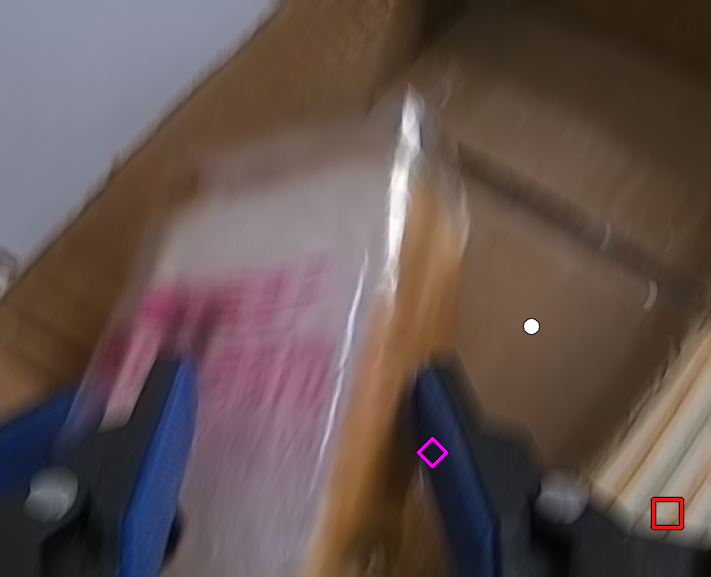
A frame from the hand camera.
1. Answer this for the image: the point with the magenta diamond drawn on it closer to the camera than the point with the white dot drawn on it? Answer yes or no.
Yes
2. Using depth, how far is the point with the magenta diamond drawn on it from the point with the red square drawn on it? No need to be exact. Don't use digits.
Ten centimetres
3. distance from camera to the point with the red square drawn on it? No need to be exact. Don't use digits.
Sixteen centimetres
